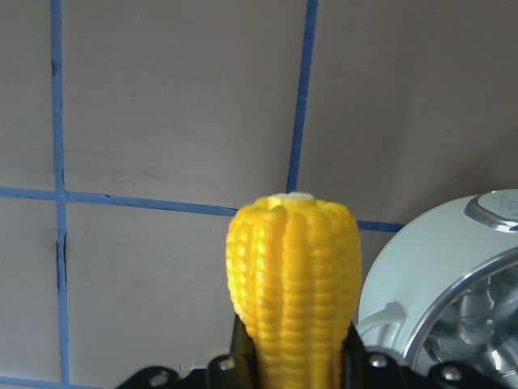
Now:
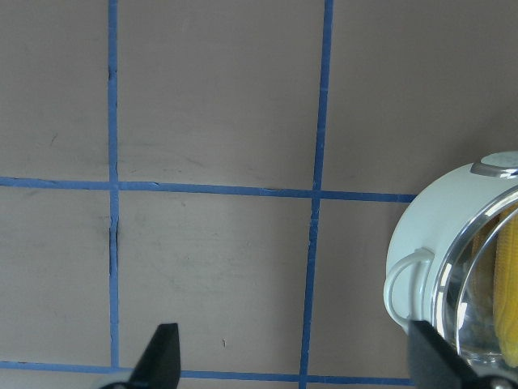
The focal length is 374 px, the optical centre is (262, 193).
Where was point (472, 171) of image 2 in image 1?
[466, 212]
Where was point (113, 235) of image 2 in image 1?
[61, 249]
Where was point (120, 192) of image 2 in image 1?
[67, 203]
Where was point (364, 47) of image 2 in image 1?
[353, 49]
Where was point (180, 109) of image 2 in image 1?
[134, 113]
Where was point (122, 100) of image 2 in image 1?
[68, 99]
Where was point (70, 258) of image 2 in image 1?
[15, 270]
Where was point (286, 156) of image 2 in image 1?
[254, 173]
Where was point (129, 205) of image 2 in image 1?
[78, 218]
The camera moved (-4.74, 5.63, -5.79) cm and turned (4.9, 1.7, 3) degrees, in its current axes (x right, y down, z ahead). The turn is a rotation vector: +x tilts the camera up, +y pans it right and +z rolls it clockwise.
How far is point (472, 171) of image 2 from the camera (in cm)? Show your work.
Same point in image 1: (466, 212)
Lens distortion: small
Without the rotation = (466, 212) rotated by (-4.9, -1.7, -3) degrees = (455, 233)
Shift in y = 233 − 171 = 62 px
Pixels from centre = 233 − 193 = 40 px
Depth = (focal length × move down − pixels from centre × move ahead) ÷ shift = (374 × 5.63 − 40 × (-5.79)) ÷ 62 = (2105.62 − (-231.6)) ÷ 62 = 2337.22 ÷ 62 = 37.7 cm
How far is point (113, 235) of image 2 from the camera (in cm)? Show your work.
Same point in image 1: (61, 249)
Lens distortion: small
Without the rotation = (61, 249) rotated by (-4.9, -1.7, -3) degrees = (47, 295)
Shift in x = 47 − 113 = -66 px
Pixels from centre = 47 − 262 = -215 px
Depth = (focal length × move right − pixels from centre × move ahead) ÷ shift = (374 × (-4.74) − (-215) × (-5.79)) ÷ (-66) = (-1772.76 − 1244.85) ÷ (-66) = -3017.61 ÷ (-66) = 45.7 cm
